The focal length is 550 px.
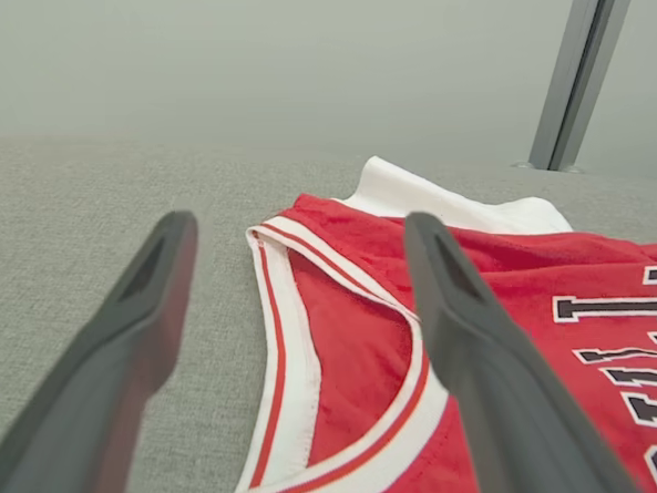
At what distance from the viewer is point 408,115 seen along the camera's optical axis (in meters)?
0.74

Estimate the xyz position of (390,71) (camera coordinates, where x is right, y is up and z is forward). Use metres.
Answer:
(0.084, 0.237, 0.708)

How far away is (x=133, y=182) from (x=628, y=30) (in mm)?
625

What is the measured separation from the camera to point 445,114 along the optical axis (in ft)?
2.42

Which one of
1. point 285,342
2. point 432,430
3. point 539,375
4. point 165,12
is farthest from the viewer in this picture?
point 165,12

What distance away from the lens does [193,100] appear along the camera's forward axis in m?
0.76

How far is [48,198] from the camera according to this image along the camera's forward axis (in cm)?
36.9

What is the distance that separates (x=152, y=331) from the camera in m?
0.08

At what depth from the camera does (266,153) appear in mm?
456

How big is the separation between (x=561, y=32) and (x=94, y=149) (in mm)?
571

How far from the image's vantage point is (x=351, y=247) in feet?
1.00

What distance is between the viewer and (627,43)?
665mm

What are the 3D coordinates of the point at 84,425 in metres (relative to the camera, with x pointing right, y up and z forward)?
(-0.029, -0.021, 0.066)

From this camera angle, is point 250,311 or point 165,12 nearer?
point 250,311

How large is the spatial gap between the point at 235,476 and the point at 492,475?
0.16 meters

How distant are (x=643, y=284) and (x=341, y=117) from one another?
0.54 m

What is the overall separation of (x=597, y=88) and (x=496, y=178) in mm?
378

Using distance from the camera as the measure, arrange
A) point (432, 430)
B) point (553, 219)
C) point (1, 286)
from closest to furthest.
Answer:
point (432, 430) < point (1, 286) < point (553, 219)

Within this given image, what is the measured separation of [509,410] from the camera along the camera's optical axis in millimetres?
70

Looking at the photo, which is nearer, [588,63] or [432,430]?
[432,430]

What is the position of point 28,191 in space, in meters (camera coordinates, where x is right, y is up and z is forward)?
(-0.217, 0.040, 0.382)

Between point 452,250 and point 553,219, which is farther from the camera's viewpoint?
point 553,219
